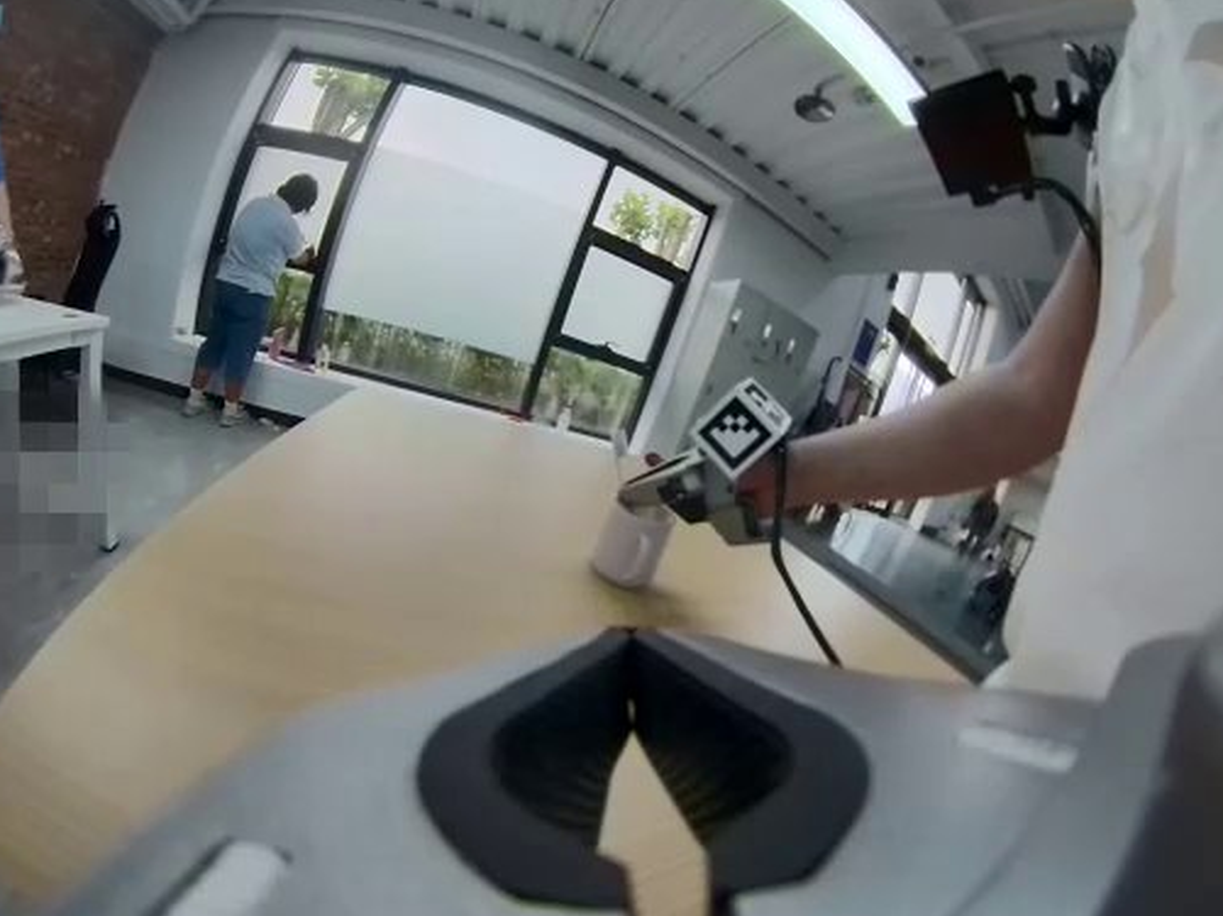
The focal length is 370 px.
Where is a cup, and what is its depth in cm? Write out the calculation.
Pixel: (633, 538)
Edge pixels: (601, 531), (660, 554)
Size in pixels = sqrt((660 - 601)^2 + (554 - 531)^2) = 63 px
True size: about 7.3 cm
Depth = focal length * true size / size in pixels = 370 * 7.3 / 63 = 42.9 cm
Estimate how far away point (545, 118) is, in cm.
206.1
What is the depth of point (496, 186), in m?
2.16
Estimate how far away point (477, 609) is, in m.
0.31
